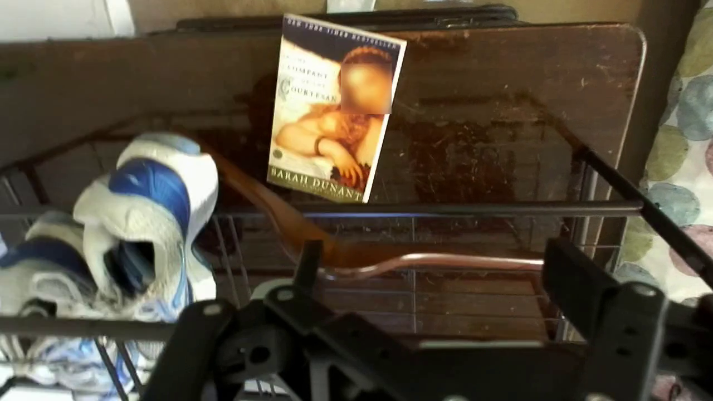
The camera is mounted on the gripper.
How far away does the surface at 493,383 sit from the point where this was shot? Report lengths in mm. It's roughly 84 millimetres from the lens.
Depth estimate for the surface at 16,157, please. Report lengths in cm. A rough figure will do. Maybe 62 centimetres.
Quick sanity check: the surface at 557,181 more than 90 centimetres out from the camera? no
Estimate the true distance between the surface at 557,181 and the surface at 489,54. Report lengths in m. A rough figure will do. 0.19 metres or so.
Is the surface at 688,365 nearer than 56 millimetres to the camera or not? no
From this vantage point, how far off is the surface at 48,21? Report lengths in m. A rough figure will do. Somewhere near 1.01 metres.
